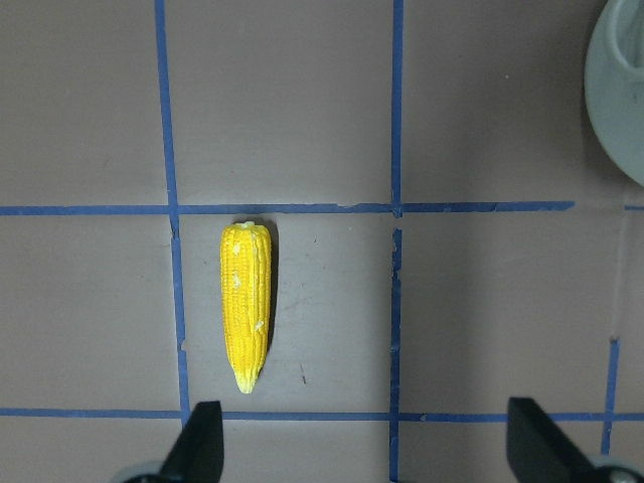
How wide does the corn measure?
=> 4.8 cm.
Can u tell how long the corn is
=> 18.7 cm.
